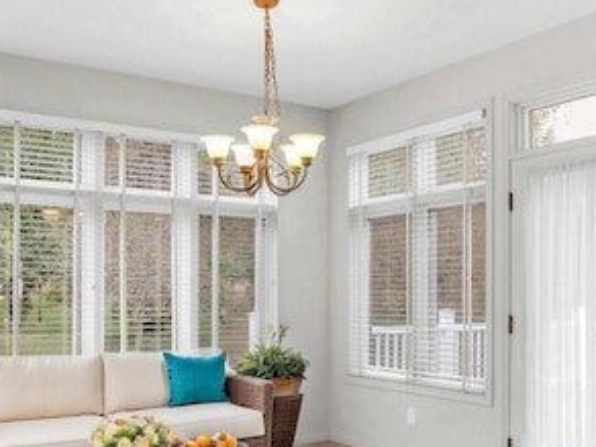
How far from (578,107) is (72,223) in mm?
3402

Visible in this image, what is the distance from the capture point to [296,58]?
5067mm

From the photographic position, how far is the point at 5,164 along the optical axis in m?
4.90

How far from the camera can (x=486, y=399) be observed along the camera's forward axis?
15.5 feet

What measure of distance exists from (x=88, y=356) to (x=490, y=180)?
2.95 metres

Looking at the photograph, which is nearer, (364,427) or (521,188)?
(521,188)

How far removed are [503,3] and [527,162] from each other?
3.28 ft

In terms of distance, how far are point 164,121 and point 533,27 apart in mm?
2675

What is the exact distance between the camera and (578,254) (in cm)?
429

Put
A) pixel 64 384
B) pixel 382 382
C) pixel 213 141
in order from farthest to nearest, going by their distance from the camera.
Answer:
1. pixel 382 382
2. pixel 64 384
3. pixel 213 141

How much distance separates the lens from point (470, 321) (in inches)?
194

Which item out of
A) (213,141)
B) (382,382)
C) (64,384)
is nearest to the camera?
(213,141)

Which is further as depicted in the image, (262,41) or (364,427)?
(364,427)

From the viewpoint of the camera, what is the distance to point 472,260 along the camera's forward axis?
4.95m

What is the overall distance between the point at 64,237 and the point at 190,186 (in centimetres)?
107

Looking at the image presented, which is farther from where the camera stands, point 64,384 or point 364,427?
point 364,427

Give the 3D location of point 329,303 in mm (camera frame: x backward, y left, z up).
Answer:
(-6247, -272, -700)

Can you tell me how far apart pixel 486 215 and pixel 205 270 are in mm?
2170

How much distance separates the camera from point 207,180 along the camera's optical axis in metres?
5.75

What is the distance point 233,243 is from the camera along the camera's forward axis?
19.1 ft

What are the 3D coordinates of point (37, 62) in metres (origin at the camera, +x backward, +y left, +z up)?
(-5.09, 1.80, 1.10)

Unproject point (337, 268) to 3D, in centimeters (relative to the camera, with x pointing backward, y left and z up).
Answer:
(-618, -34, -39)

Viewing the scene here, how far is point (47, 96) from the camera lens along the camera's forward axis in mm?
5099
